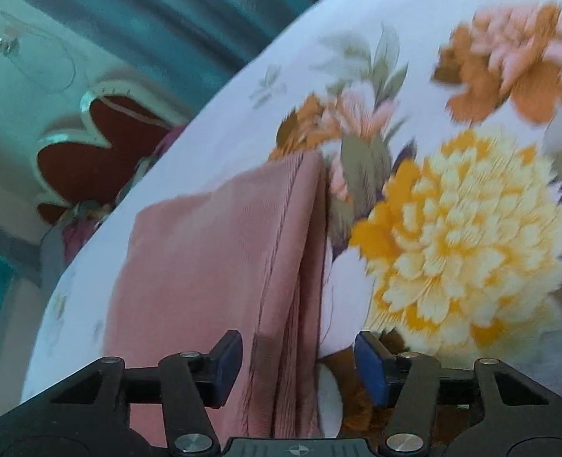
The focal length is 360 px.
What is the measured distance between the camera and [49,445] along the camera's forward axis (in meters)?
0.046

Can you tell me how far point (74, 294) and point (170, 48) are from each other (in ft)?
3.023

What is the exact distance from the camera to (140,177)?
150.8 centimetres

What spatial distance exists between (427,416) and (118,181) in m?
1.930

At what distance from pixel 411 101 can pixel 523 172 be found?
0.095 meters

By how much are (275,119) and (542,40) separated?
0.234 meters

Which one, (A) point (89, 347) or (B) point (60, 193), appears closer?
(A) point (89, 347)

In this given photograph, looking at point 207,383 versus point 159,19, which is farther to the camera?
point 159,19

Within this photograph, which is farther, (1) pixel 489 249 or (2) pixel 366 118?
(2) pixel 366 118

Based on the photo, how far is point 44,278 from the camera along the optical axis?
1790 mm

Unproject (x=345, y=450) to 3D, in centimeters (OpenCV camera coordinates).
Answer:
(1.1, 3.9, 5.2)

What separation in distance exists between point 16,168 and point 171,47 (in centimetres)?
139.6

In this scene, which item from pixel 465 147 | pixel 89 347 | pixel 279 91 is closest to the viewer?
pixel 465 147

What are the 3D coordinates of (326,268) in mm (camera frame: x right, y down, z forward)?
(26, 22, 198)

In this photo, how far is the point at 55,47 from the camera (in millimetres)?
1151

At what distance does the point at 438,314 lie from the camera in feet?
0.451

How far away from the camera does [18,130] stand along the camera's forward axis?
150.0 centimetres

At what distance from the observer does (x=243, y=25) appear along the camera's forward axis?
1085 millimetres

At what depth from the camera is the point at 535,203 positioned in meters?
0.121

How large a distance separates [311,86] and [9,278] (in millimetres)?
2451

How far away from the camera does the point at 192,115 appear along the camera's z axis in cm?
145.0

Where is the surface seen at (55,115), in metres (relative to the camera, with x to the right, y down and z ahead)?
(-1.122, -0.572, 1.442)

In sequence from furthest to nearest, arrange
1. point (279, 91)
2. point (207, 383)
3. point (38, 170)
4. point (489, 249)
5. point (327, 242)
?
point (38, 170), point (279, 91), point (327, 242), point (489, 249), point (207, 383)
